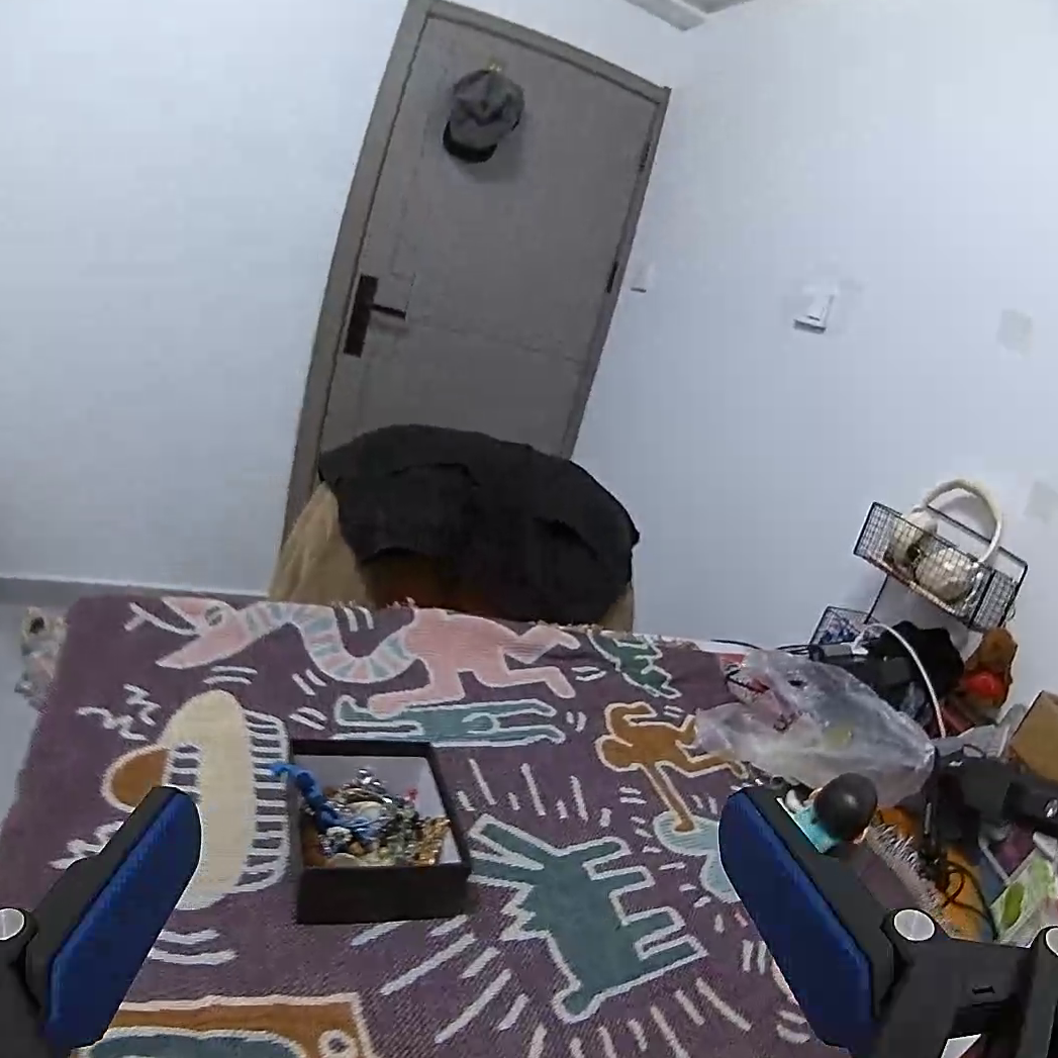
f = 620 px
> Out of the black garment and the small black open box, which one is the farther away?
The black garment.
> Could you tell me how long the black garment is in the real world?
48.7 cm.
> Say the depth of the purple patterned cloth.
31.9 cm.
